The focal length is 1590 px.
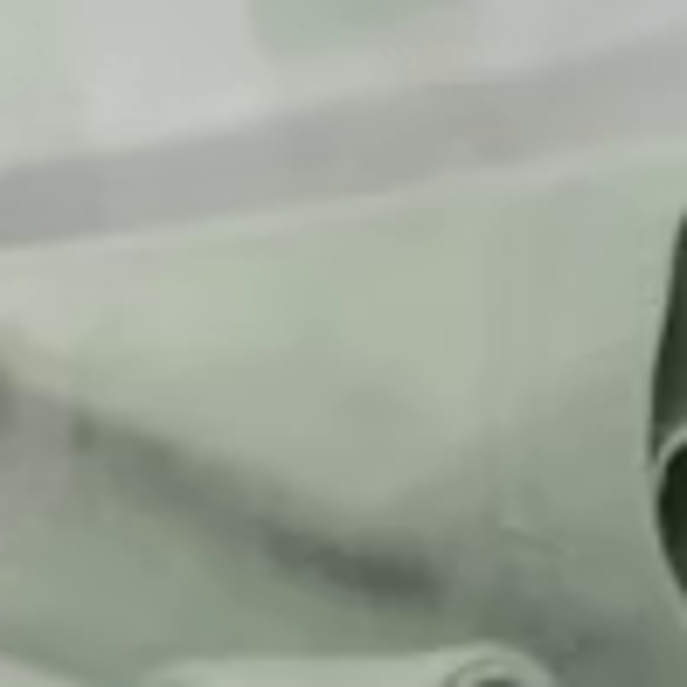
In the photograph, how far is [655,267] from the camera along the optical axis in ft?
0.610

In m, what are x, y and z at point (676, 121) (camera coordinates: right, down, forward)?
(0.039, -0.026, 0.188)

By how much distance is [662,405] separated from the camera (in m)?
0.190

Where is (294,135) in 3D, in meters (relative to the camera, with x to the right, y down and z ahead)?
(-0.007, -0.029, 0.229)

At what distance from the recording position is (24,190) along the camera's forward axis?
273mm

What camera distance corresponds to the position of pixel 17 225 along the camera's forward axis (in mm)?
276

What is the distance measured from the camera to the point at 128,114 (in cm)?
25.3

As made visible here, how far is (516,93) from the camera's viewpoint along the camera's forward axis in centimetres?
20.2

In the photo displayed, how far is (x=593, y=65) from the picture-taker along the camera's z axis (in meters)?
0.194

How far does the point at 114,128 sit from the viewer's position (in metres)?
0.256

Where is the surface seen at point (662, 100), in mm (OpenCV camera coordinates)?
(37, -28, 188)

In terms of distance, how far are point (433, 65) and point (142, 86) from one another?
58mm

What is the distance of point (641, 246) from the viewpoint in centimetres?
18.7
